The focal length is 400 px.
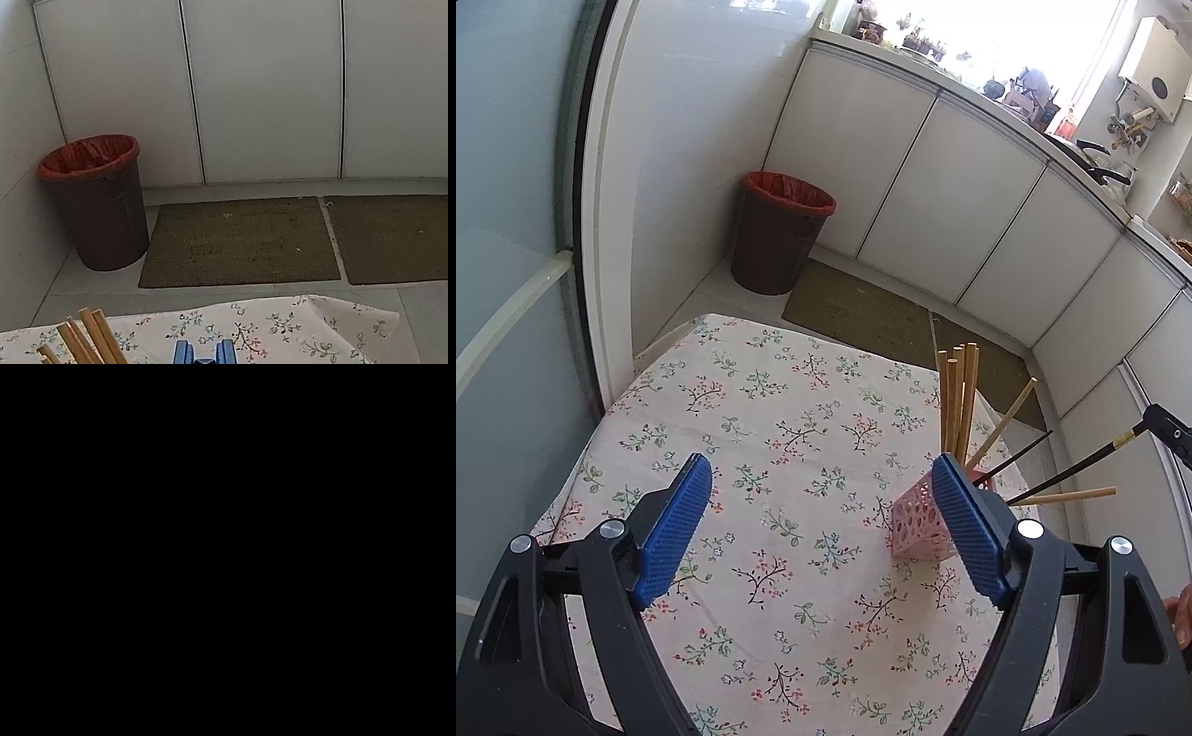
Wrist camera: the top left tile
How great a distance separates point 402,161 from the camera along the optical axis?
1121mm

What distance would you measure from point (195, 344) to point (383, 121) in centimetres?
86.9

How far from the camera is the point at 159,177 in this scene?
1.192 m

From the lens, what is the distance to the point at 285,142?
1120 millimetres

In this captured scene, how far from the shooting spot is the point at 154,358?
43.2 centimetres

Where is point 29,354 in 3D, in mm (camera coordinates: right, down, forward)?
(-261, 221, 453)

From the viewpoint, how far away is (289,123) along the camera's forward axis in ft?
3.573

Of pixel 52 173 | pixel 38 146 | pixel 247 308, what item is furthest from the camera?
pixel 38 146

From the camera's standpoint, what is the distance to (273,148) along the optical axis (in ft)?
3.708

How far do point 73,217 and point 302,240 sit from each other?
59.5cm

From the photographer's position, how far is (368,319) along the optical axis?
1.688 ft

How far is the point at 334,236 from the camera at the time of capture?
105.4 cm

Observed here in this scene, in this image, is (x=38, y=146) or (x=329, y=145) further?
(x=329, y=145)

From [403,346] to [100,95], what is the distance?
98.2cm

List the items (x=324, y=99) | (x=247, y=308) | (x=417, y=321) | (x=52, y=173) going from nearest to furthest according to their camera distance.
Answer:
1. (x=247, y=308)
2. (x=417, y=321)
3. (x=52, y=173)
4. (x=324, y=99)

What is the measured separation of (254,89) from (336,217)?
431mm

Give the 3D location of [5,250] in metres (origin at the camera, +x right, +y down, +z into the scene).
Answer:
(-0.489, 0.137, 0.792)

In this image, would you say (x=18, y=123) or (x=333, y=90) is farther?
(x=333, y=90)

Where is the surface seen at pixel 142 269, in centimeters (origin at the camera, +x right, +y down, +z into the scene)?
(-21.1, 22.4, 100.1)

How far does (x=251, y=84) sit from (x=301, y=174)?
1.018 ft

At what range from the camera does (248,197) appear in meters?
1.240

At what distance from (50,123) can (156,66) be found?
0.333 m

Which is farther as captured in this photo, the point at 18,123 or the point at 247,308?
the point at 18,123
